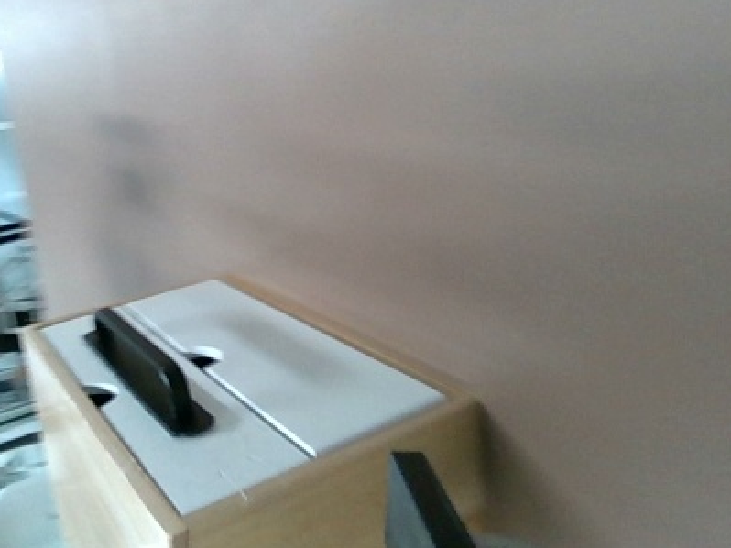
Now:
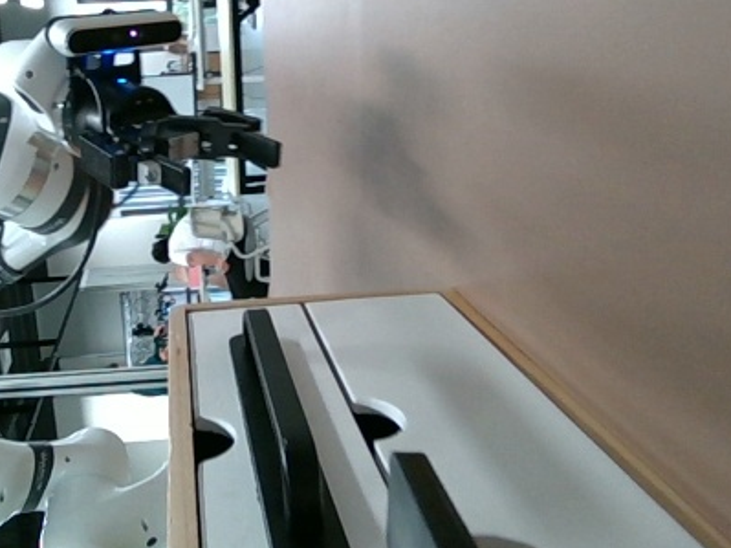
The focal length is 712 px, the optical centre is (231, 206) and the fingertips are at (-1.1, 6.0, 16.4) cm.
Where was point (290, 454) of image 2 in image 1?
[170, 375]
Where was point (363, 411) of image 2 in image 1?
[191, 356]
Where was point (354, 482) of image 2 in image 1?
[201, 389]
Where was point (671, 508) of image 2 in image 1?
[379, 360]
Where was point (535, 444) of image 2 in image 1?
[300, 347]
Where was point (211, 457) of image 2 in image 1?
[105, 403]
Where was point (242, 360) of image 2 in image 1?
[99, 347]
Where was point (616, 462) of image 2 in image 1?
[347, 347]
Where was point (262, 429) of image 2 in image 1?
[138, 375]
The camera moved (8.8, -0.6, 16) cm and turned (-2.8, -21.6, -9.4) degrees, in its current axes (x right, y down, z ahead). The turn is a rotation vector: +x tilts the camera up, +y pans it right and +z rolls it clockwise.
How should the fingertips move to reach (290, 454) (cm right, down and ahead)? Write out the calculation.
Match in image 1: (170, 375)
Lens distortion: small
With the camera's turn undone = (170, 375) rotated by (2.8, 21.6, 9.4) degrees = (417, 353)
Disparity in x = 417 - 290 = 127 px
Pixels from centre = 417 - 231 = 186 px
Depth = (focal length · move right - pixels from centre · move ahead) / disparity = (712 · 8.8 - 186 · 16) / 127 = (6265.6 - 2976) / 127 = 3289.6 / 127 = 25.9 cm
Right of the camera = (x - centre x) · depth / focal length = (290 - 231) · 25.9 / 712 = 2.1 cm
Down from the camera = (y - centre y) · depth / focal length = (454 - 206) · 25.9 / 712 = 9.0 cm
From the fingertips = (right, down, depth) - fingertips = (2.1, 9.0, 25.9) - (-1.1, 6.0, 16.4) = (3.2, 3.0, 9.5) cm
Between the fingers? no
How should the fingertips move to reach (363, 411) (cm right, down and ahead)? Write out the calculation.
Match in image 1: (191, 356)
Lens distortion: small
With the camera's turn undone = (191, 356) rotated by (2.8, 21.6, 9.4) degrees = (443, 340)
Disparity in x = 443 - 363 = 80 px
Pixels from centre = 443 - 231 = 212 px
Depth = (focal length · move right - pixels from centre · move ahead) / disparity = (712 · 8.8 - 212 · 16) / 80 = (6265.6 - 3392) / 80 = 2873.6 / 80 = 35.9 cm
Right of the camera = (x - centre x) · depth / focal length = (363 - 231) · 35.9 / 712 = 6.7 cm
Down from the camera = (y - centre y) · depth / focal length = (411 - 206) · 35.9 / 712 = 10.3 cm
From the fingertips = (right, down, depth) - fingertips = (6.7, 10.3, 35.9) - (-1.1, 6.0, 16.4) = (7.8, 4.3, 19.5) cm
Between the fingers? no
